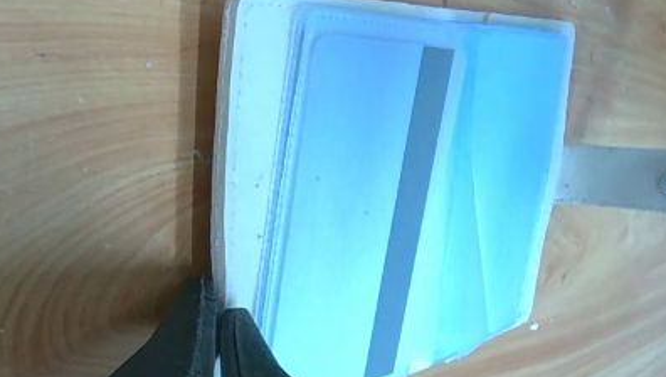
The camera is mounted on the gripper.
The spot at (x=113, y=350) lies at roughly thirteen centimetres from the camera.
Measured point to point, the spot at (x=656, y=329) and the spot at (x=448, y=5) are thirty centimetres apart.
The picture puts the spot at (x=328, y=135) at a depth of sixteen centimetres.
